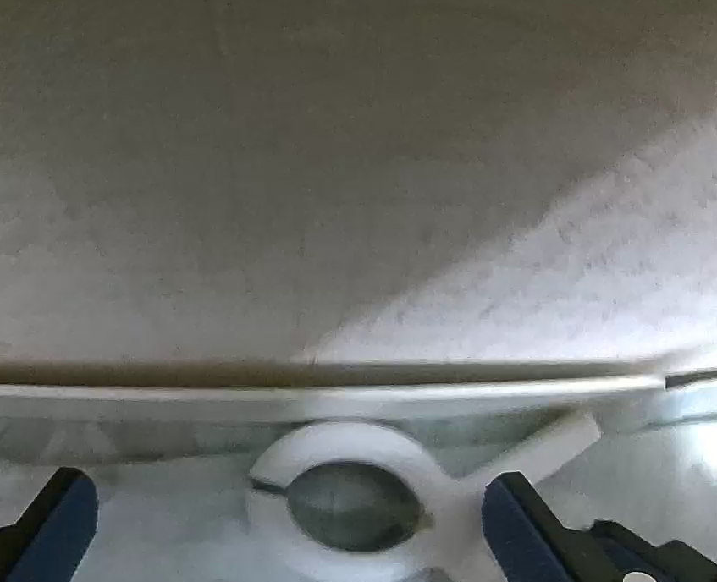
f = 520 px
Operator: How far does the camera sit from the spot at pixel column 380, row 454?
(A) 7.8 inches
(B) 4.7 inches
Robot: B
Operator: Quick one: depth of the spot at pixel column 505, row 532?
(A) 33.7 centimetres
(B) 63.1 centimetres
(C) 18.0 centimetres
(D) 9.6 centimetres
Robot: D
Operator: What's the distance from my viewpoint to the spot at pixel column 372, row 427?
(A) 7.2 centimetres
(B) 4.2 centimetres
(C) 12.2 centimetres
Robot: C
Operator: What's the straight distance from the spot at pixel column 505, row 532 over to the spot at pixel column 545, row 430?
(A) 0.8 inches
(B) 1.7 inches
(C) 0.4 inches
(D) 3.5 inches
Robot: B
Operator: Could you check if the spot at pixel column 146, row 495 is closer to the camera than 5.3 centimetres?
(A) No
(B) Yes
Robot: A
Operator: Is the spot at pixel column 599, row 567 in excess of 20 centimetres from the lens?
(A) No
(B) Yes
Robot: A
